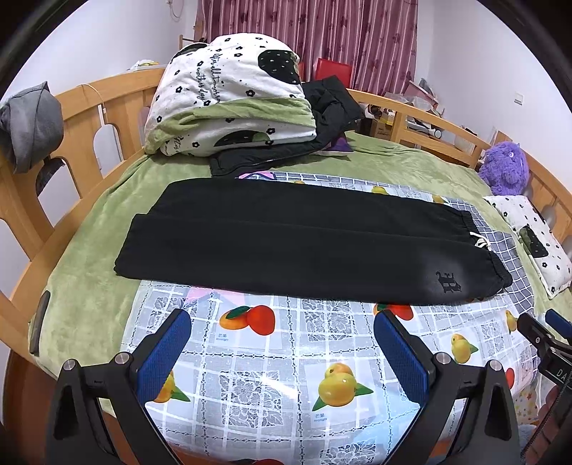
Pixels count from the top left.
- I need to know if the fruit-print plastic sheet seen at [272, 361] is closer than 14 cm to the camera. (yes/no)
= No
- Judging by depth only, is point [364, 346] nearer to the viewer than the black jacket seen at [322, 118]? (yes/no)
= Yes
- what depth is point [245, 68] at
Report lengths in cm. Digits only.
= 49.3
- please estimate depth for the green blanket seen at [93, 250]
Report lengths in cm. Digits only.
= 37.5
